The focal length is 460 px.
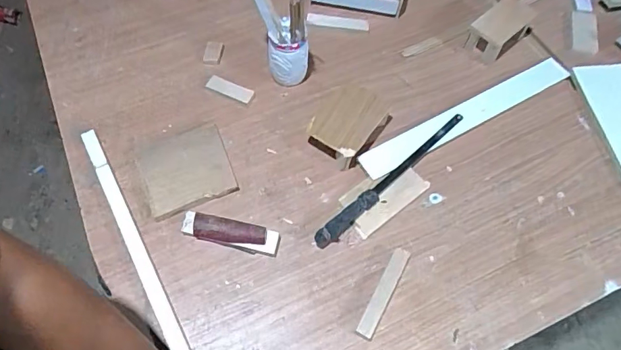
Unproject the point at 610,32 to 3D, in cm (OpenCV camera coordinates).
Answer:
(51.5, -24.7, 83.8)

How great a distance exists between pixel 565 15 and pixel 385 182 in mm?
493

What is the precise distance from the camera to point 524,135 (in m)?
0.74

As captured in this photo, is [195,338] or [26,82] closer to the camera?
[195,338]

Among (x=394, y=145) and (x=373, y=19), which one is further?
(x=373, y=19)

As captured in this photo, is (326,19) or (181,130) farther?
(326,19)

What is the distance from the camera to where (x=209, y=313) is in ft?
1.93

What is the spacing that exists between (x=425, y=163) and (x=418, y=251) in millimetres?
134

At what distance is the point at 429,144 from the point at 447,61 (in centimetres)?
17.5

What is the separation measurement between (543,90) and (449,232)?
30.6cm

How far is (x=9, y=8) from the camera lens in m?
1.56

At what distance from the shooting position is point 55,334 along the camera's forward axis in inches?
14.73

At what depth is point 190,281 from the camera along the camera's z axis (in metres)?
0.60

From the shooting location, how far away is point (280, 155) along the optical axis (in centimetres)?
69.9

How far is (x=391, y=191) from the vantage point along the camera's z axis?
671 mm

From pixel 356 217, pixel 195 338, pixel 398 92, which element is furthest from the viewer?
pixel 398 92

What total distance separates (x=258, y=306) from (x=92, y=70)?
1.549 ft

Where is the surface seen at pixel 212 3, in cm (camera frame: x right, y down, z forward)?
(-18.1, -31.6, 83.0)

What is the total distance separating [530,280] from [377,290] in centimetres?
19.9

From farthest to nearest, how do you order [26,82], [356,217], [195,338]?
[26,82] > [356,217] > [195,338]

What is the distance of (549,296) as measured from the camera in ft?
2.06

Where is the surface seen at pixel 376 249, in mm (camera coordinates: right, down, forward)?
(87, 100, 641)

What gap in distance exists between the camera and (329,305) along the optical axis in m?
0.60
